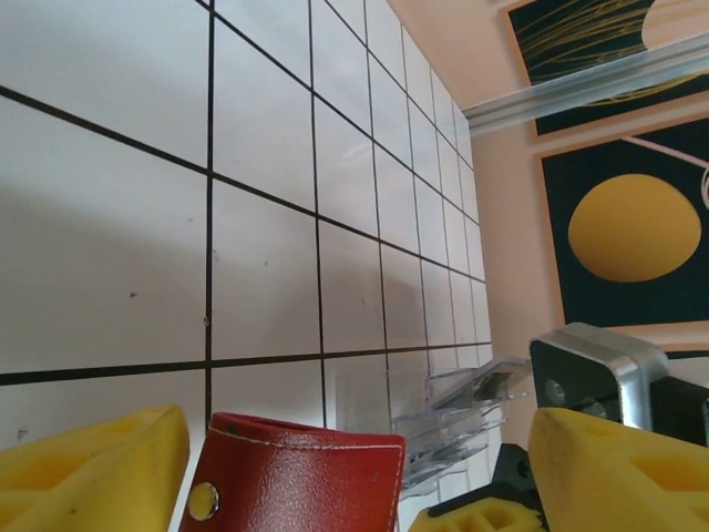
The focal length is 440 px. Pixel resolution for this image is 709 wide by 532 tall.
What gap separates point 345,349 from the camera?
329 millimetres

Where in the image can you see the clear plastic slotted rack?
[460,416]

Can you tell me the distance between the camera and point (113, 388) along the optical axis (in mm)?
174

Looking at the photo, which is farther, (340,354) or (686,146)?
(686,146)

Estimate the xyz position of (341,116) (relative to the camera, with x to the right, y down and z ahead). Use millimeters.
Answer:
(-9, -129, 374)

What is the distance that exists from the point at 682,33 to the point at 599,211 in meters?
0.283

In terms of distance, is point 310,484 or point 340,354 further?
point 340,354

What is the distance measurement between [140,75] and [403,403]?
1.080 feet

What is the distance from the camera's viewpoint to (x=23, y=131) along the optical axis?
15.8 centimetres

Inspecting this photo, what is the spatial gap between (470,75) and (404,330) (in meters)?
0.508

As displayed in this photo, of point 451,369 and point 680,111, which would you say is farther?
point 680,111

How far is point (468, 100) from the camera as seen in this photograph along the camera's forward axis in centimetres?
78.5

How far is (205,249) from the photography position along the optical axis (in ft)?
0.737

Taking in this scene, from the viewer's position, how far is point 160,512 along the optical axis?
0.261 ft

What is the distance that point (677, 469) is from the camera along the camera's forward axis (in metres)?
0.069

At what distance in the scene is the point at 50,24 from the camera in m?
0.171

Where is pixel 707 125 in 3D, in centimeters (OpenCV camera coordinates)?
(55.2, -22.2, 67.5)

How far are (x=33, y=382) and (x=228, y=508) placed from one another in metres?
0.099
